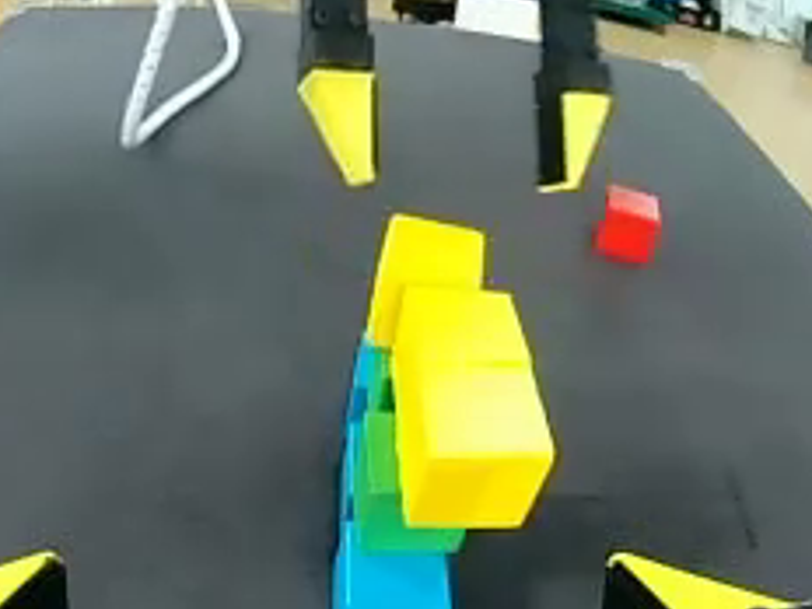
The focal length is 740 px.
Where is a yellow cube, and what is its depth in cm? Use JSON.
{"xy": [474, 446], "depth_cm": 16.1}
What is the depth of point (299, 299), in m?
0.336
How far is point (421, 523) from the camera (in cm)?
17.4
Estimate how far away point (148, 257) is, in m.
0.347
